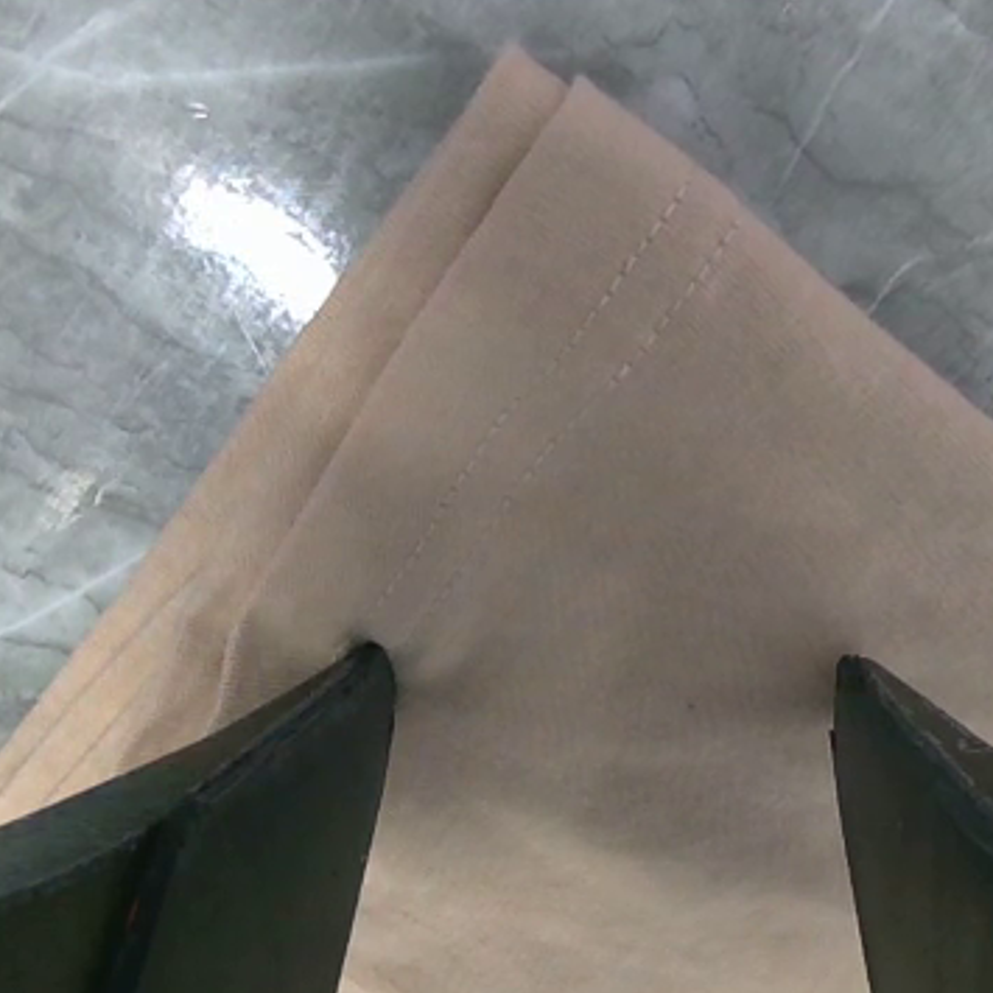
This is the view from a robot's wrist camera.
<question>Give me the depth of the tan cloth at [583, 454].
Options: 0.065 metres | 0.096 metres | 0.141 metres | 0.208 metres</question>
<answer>0.141 metres</answer>
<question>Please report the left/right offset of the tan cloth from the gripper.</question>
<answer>left: 0.003 metres</answer>
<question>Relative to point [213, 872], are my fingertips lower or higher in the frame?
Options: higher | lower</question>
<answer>higher</answer>
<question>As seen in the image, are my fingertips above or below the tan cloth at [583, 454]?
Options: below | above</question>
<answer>below</answer>
